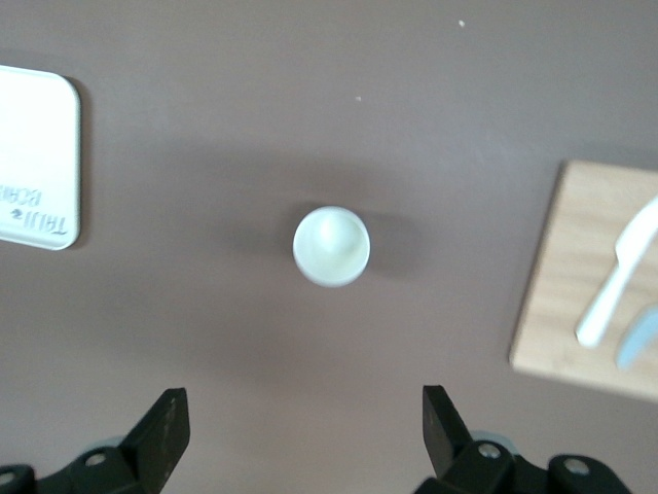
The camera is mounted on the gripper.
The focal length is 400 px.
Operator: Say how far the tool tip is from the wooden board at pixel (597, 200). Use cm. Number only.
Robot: 39.1
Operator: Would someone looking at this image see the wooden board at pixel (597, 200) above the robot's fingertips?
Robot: yes
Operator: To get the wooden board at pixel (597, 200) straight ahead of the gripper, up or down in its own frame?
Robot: up
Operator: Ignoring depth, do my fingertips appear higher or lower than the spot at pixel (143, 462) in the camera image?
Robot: higher
